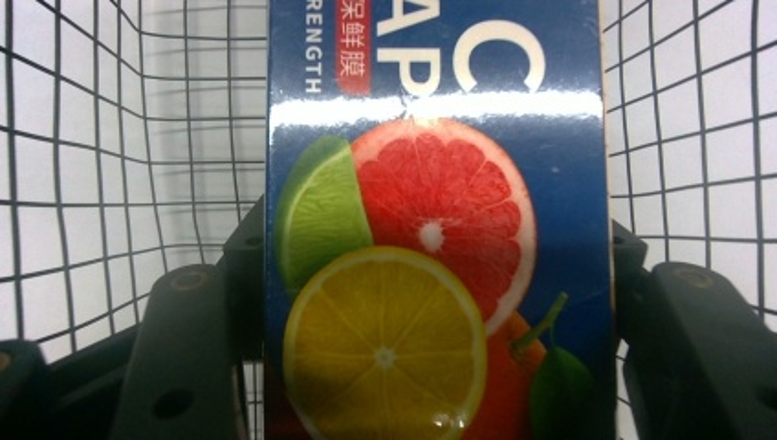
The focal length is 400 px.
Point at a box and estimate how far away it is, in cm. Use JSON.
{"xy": [455, 261], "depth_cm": 5.7}
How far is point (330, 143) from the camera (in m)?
0.056
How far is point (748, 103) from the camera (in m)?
0.136
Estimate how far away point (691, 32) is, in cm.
13.5
